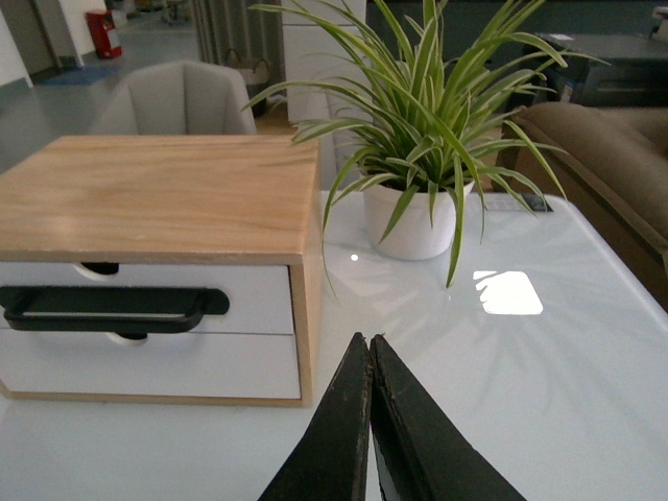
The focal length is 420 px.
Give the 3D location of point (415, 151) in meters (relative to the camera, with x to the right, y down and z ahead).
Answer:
(0.101, -0.129, 0.517)

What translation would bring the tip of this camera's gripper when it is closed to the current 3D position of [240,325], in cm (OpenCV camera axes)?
(-9.2, 4.0, 27.4)

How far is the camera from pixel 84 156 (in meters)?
0.499

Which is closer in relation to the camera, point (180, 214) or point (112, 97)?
point (180, 214)

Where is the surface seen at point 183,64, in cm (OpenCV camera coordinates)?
(-42.0, -53.1, 114.5)

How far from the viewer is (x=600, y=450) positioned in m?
0.421

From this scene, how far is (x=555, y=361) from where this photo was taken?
0.515 meters

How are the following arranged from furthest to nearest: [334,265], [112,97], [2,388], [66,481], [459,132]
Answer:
[112,97], [334,265], [459,132], [2,388], [66,481]

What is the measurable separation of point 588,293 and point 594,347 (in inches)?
4.51

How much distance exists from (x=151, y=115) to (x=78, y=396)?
917 millimetres

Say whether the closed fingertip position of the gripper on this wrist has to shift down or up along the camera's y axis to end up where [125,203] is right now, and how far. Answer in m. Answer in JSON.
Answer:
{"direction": "up", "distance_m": 0.073}

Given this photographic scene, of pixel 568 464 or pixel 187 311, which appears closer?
pixel 187 311

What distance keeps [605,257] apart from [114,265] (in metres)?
0.738

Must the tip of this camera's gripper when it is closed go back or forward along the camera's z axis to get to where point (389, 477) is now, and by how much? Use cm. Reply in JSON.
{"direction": "back", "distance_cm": 2.3}

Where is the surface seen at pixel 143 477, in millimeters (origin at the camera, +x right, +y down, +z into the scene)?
(-183, 213, 394)

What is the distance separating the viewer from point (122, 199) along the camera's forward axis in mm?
403

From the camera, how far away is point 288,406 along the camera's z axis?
0.449m

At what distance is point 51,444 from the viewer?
1.375 ft

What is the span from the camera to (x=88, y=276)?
0.351m

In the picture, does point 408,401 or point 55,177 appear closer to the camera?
point 408,401

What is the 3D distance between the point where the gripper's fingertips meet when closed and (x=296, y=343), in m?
0.299

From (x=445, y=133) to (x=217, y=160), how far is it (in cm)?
28.5

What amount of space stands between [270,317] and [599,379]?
1.324 ft

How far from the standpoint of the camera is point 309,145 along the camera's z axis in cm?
51.5

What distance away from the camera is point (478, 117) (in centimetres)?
58.7

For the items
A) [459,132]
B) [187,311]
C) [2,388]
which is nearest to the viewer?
[187,311]

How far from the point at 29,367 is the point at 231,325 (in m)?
0.228
